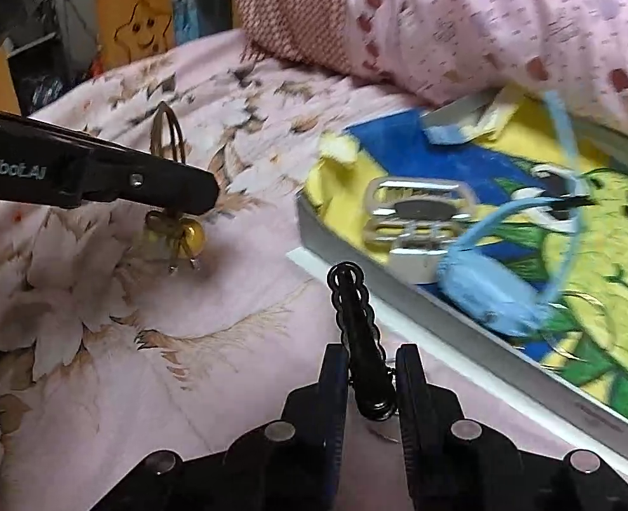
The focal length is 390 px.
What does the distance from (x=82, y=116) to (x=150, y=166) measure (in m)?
0.326

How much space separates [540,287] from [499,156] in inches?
5.56

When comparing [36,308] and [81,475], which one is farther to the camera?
[36,308]

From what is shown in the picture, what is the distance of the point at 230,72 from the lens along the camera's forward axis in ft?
1.395

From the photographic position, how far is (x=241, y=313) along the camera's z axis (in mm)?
195

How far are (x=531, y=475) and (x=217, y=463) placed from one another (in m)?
0.066

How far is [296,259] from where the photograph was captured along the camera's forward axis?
0.222 metres

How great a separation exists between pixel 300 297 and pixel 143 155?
105 millimetres

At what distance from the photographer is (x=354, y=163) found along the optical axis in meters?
0.234

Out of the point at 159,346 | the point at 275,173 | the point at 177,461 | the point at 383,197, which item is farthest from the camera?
the point at 275,173

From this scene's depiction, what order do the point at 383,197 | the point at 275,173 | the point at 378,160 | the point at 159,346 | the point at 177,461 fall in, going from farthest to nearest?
1. the point at 275,173
2. the point at 378,160
3. the point at 383,197
4. the point at 159,346
5. the point at 177,461

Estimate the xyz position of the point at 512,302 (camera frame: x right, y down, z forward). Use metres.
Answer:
(0.083, 0.020, 0.148)

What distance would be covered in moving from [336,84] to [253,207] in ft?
0.720

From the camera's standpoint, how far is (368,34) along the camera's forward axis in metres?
0.322

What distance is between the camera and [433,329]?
0.170m

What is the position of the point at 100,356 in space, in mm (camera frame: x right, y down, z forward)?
(-111, 51, 175)

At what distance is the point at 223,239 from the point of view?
23.7cm

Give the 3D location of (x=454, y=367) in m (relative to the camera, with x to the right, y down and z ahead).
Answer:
(0.063, 0.051, 0.164)

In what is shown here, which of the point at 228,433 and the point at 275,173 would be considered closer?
the point at 228,433

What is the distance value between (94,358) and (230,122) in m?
0.251

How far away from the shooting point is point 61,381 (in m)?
0.163

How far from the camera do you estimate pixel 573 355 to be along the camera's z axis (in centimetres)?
15.6

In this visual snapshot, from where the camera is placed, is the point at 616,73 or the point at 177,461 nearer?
the point at 177,461
